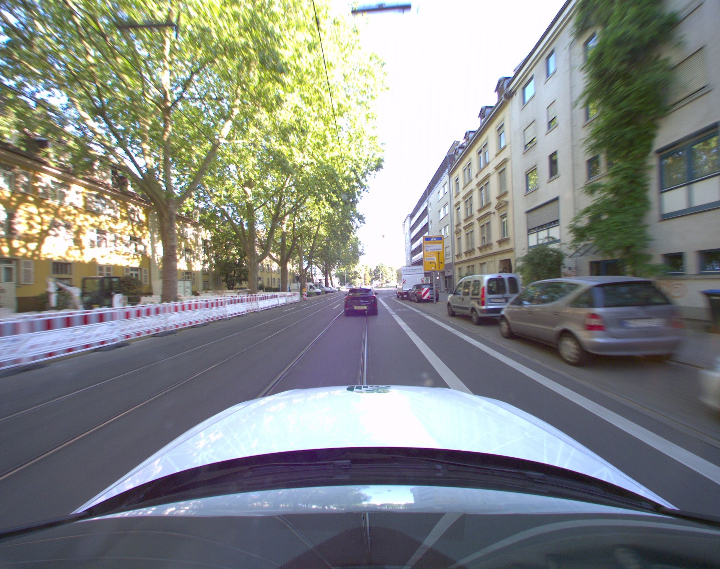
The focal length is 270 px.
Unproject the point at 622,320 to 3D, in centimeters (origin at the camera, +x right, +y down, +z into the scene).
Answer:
(428, 62, 447)

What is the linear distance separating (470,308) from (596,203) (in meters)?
6.47

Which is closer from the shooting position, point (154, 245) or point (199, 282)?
point (154, 245)

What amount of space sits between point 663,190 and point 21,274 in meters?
33.5

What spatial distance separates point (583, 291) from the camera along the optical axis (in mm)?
4717

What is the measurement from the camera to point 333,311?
1654cm

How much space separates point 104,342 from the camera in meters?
7.48

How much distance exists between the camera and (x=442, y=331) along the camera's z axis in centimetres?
863

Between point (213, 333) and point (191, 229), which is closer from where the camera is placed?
point (213, 333)

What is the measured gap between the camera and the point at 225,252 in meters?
37.5

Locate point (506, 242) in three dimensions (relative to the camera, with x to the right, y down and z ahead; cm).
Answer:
(1058, -299, 2012)

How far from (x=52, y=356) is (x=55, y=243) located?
20.2 metres

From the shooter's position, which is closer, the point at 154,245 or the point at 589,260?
the point at 589,260

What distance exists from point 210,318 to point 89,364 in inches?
261

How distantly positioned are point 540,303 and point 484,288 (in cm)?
340

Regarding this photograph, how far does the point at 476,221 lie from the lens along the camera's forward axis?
25571 mm

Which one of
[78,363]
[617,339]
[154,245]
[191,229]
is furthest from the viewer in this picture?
[191,229]

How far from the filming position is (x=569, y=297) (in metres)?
5.04

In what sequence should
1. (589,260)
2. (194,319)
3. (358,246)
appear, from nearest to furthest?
1. (194,319)
2. (589,260)
3. (358,246)

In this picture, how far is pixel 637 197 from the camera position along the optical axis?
10046 mm

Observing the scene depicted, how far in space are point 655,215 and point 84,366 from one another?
17.6 m

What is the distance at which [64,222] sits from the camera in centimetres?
1980

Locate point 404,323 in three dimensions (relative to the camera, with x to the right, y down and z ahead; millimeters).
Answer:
(1486, 1541, 10295)
